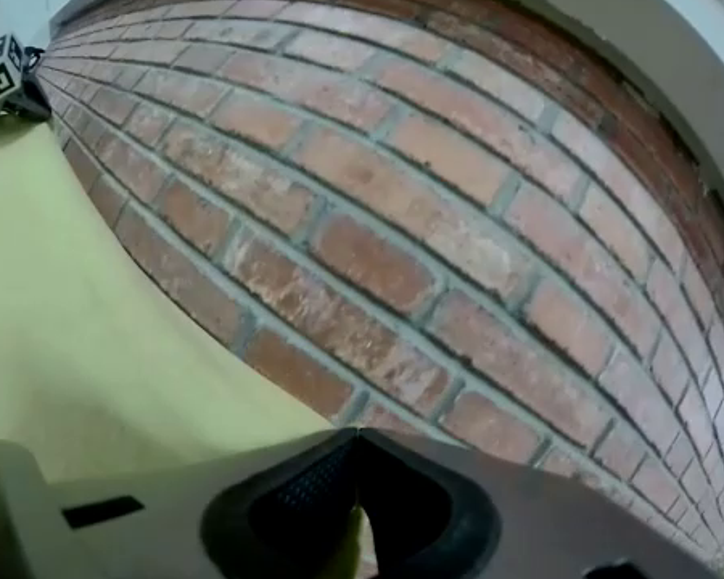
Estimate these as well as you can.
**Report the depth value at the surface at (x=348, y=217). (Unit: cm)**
around 19.5 cm

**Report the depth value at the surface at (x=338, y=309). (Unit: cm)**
around 19.3 cm

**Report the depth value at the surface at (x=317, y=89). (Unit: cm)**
around 20.3 cm

